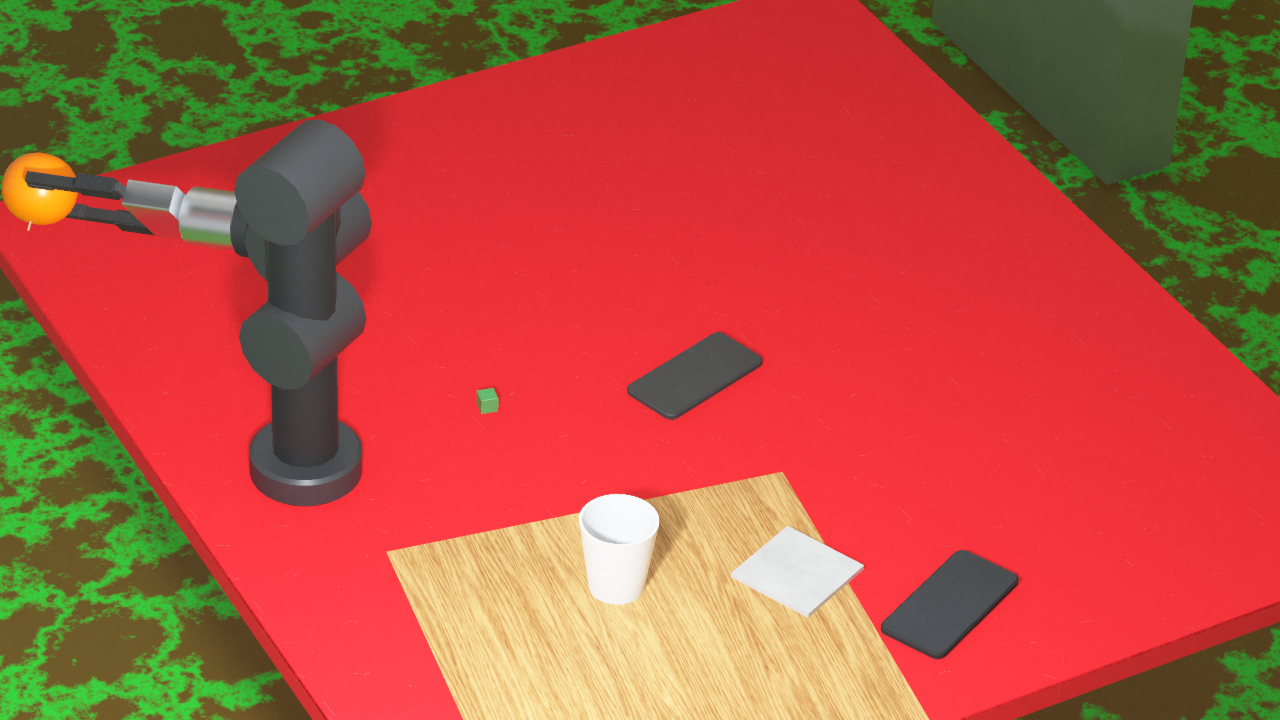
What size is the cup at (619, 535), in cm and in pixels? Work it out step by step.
Actual span ≈ 10.8 cm
Edges: (619, 494), (619, 603)
Apparent span = 603 − 494 = 109 px
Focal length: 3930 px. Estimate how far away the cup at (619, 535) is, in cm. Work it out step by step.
Distance = focal length × actual span / apparent span = 3930 × 10.8 / 109 = 389.4 cm
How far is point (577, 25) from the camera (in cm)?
587.4
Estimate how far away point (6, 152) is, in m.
5.564
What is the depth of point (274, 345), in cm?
389.9
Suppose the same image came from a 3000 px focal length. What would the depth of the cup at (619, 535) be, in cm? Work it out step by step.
Distance = focal length × actual span / apparent span = 3000 × 10.8 / 109 = 297.2 cm
